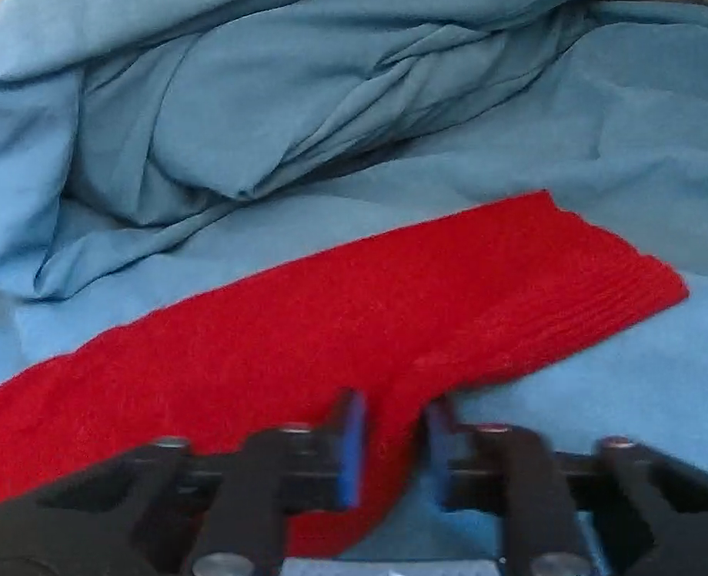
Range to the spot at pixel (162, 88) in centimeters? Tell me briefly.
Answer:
About 25 centimeters from the camera.
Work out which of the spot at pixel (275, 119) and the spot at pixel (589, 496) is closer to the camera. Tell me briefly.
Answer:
The spot at pixel (589, 496) is closer.
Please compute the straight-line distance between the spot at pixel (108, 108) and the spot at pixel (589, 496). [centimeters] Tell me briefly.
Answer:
It's about 26 centimeters.
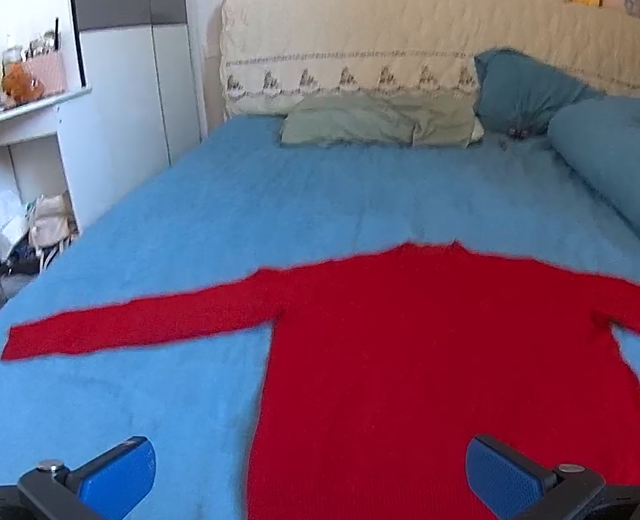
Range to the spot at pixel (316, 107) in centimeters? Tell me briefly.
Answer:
About 157 centimeters from the camera.
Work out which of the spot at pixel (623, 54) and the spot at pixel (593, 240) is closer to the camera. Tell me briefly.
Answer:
The spot at pixel (593, 240) is closer.
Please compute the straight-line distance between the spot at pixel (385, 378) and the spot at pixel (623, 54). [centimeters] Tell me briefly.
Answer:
It's about 185 centimeters.
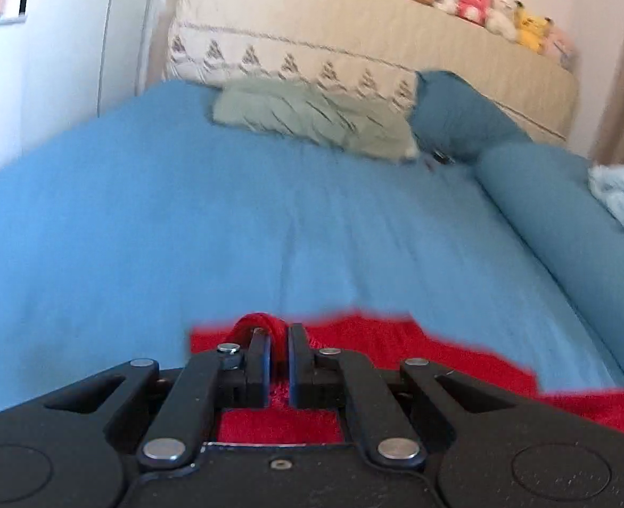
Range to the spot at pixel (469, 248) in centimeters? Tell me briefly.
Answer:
About 80 centimeters from the camera.
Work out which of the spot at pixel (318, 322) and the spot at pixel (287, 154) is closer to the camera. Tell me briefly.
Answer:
The spot at pixel (318, 322) is closer.
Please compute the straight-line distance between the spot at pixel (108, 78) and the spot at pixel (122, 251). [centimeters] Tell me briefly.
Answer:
It's about 103 centimeters.
